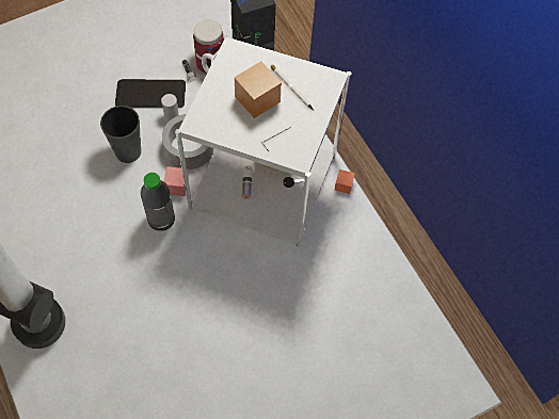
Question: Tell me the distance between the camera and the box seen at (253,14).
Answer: It's 4.9 ft away.

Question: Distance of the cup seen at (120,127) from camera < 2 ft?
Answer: No.

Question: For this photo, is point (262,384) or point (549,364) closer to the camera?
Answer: Point (262,384), it seems.

